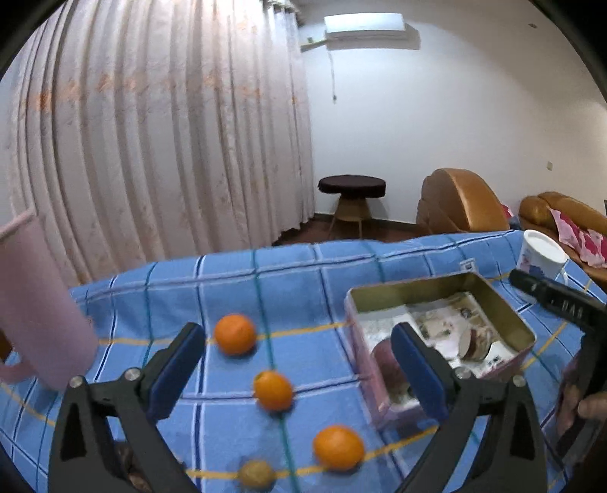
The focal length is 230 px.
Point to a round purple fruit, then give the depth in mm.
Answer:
(385, 360), 171 mm

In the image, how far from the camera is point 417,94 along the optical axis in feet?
5.342

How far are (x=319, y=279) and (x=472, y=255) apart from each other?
25.3cm

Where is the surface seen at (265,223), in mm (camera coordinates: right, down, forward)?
(-239, -276, 1743)

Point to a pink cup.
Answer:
[34, 315]

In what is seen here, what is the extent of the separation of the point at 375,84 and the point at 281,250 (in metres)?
2.379

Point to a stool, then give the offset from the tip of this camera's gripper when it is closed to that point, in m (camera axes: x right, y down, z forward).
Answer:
(351, 190), offset (0.449, -0.604, 1.683)

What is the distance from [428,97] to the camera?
159.2 centimetres

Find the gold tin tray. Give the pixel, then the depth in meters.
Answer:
(414, 290), 0.262 meters

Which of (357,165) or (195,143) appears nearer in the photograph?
(195,143)

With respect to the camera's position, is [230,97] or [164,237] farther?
[230,97]

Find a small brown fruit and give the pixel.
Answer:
[256, 474]

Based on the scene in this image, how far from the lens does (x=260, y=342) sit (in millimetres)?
250

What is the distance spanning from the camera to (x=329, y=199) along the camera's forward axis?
2.492m

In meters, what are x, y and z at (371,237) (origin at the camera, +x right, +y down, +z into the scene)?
(0.694, -0.200, 2.086)

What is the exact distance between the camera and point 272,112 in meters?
1.598

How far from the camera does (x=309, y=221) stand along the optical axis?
2.500m

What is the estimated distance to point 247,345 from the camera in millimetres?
230

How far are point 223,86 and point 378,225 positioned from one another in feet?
6.356

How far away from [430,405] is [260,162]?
1.681 metres

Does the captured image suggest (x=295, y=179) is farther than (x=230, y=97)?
Yes

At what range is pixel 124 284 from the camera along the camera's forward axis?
0.880ft
